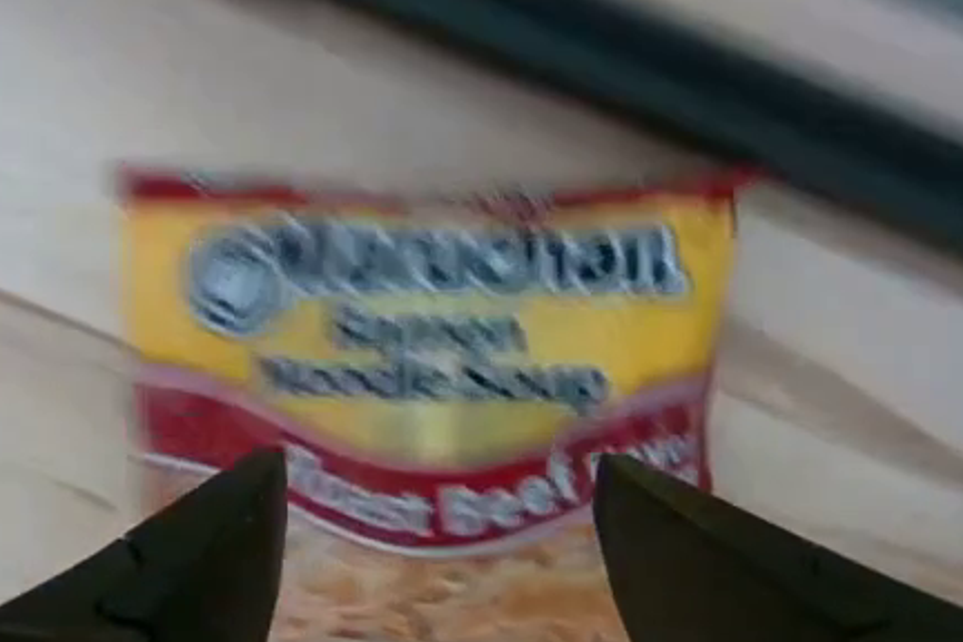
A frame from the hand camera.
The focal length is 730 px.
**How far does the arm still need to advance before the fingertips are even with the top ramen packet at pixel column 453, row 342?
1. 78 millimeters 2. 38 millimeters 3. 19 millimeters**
2

